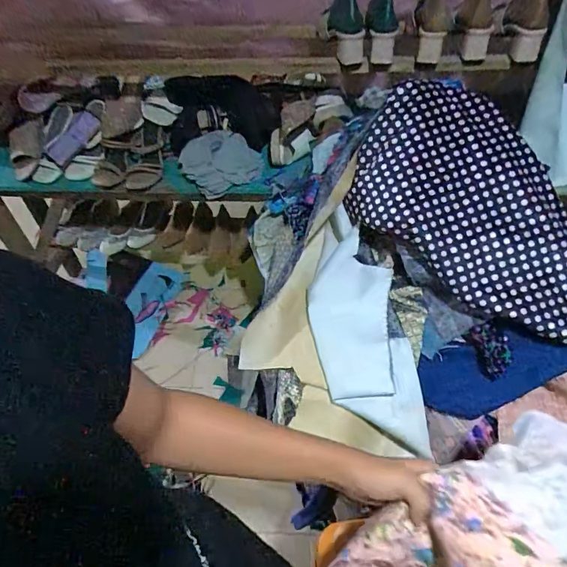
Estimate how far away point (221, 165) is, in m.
1.078
